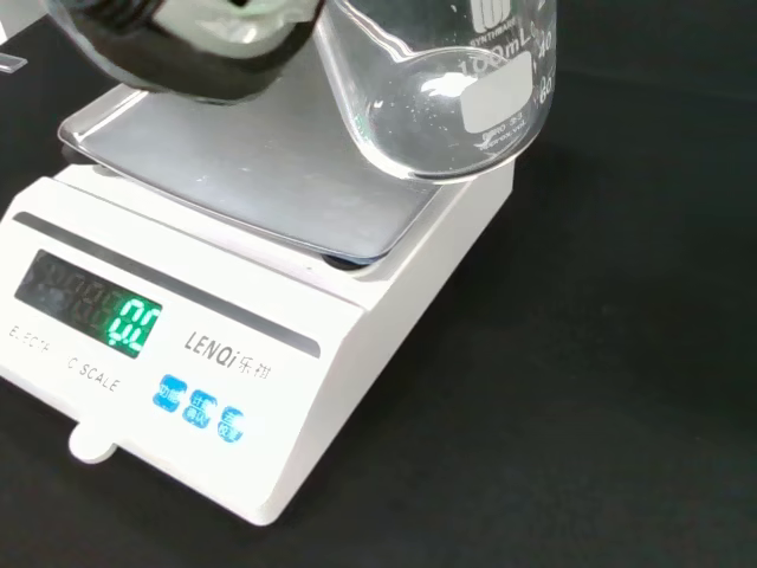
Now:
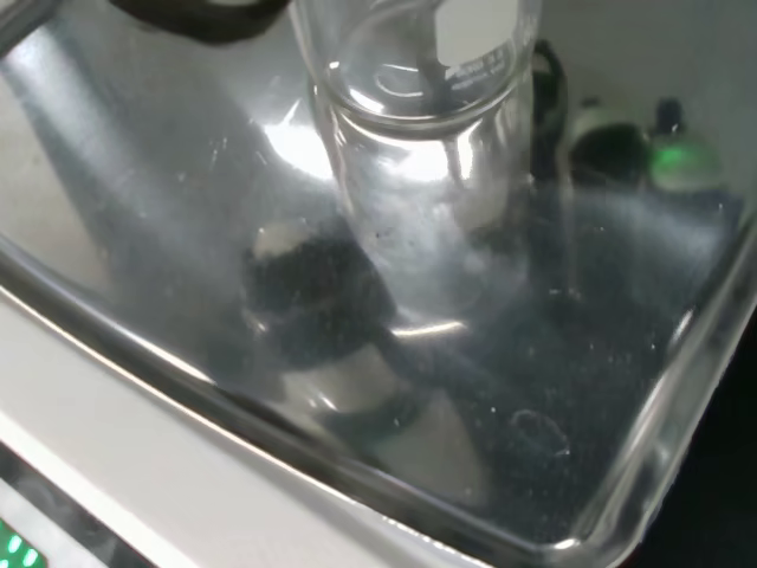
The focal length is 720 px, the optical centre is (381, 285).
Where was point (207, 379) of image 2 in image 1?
[240, 219]
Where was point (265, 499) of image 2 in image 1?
[261, 272]
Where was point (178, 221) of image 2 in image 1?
[221, 173]
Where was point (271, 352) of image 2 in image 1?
[265, 213]
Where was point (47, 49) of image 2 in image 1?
[151, 109]
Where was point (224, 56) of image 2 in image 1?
[238, 114]
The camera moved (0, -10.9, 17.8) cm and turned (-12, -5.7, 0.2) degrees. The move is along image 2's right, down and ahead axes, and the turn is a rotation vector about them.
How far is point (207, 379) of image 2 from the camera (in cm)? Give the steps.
In image 1: (240, 219)
Lens distortion: small
Without the rotation = (240, 219) rotated by (12, 5.7, -0.2) degrees = (309, 64)
Parallax in y = 64 - 379 = -315 px
Pixels from centre = 64 - 285 = -221 px
Depth = (focal length * move down - pixels from centre * move ahead) / parallax = (720 * (-10.9) - (-221) * 17.8) / (-315) = (-7848 - (-3933.8)) / (-315) = -3914.2 / (-315) = 12.4 cm
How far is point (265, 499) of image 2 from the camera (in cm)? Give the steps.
In image 1: (261, 272)
Lens distortion: small
Without the rotation = (261, 272) rotated by (12, 5.7, -0.2) degrees = (331, 120)
Parallax in y = 120 - 499 = -379 px
Pixels from centre = 120 - 285 = -165 px
Depth = (focal length * move down - pixels from centre * move ahead) / parallax = (720 * (-10.9) - (-165) * 17.8) / (-379) = (-7848 - (-2937)) / (-379) = -4911 / (-379) = 13.0 cm
